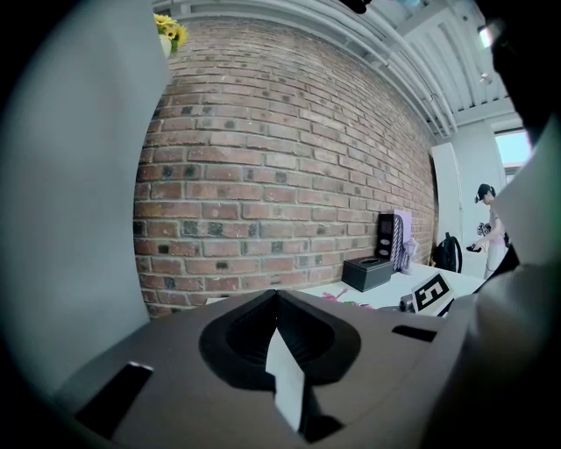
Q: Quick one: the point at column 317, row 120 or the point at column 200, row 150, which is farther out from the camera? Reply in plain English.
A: The point at column 317, row 120, it's more distant.
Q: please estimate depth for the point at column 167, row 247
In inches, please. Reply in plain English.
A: The camera is 13.3 inches from the point at column 167, row 247.
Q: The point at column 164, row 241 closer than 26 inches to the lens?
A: yes
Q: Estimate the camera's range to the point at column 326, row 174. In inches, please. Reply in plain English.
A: Around 19.1 inches.
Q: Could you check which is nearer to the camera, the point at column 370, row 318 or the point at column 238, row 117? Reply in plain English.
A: The point at column 370, row 318 is closer to the camera.
